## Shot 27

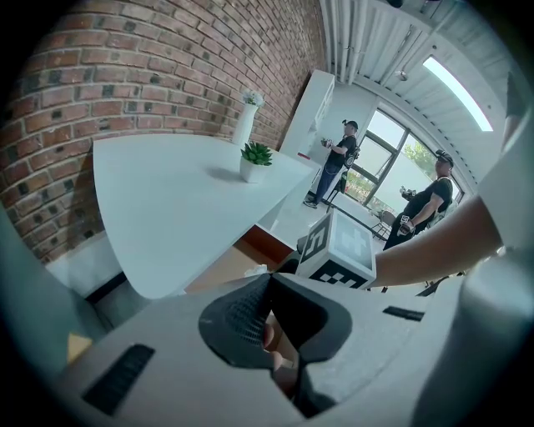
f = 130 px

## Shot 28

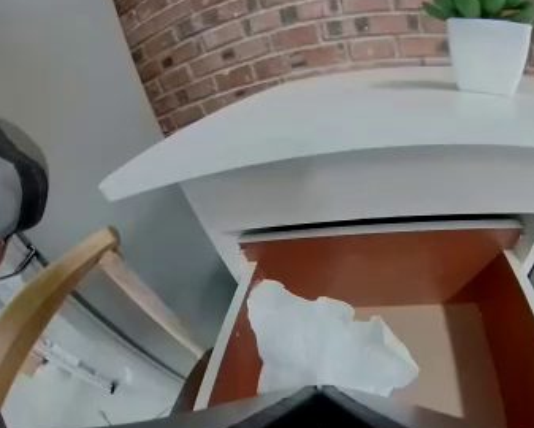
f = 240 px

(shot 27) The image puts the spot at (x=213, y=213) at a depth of 15.8 centimetres.
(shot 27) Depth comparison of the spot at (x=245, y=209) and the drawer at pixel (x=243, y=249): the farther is the drawer at pixel (x=243, y=249).
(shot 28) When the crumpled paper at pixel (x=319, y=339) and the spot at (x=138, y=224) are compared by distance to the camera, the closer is the crumpled paper at pixel (x=319, y=339).
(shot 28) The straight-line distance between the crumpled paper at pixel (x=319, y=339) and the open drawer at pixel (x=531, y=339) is 19.7 centimetres.
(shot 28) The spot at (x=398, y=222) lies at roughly 20.7 centimetres from the camera.
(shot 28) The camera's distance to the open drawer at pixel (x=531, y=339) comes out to 10.6 centimetres.
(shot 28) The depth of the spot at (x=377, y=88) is 19.0 centimetres.
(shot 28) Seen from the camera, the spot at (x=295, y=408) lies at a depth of 7.4 centimetres.
